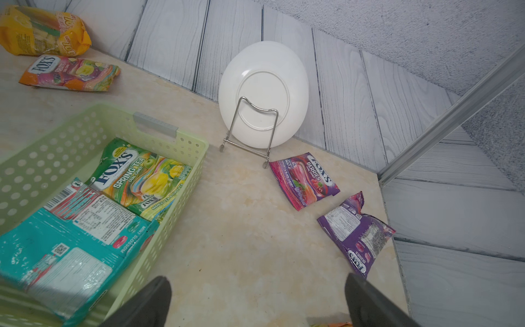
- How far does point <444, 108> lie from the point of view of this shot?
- 45.9 centimeters
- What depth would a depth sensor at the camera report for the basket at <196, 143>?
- 34.3 centimeters
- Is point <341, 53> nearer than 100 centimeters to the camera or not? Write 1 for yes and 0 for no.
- 1
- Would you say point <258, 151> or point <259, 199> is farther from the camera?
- point <258, 151>
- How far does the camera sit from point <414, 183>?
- 50.2 centimeters
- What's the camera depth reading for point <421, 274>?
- 39.7 centimeters
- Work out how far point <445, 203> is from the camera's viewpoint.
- 42.1 centimeters
